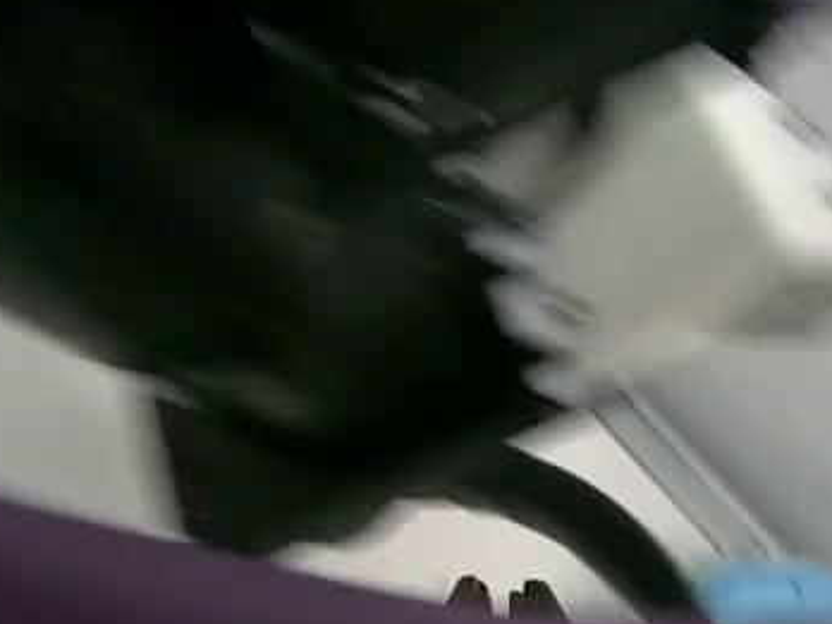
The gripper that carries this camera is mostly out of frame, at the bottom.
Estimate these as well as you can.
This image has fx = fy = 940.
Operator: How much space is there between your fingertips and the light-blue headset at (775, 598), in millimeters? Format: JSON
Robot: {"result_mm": 369}
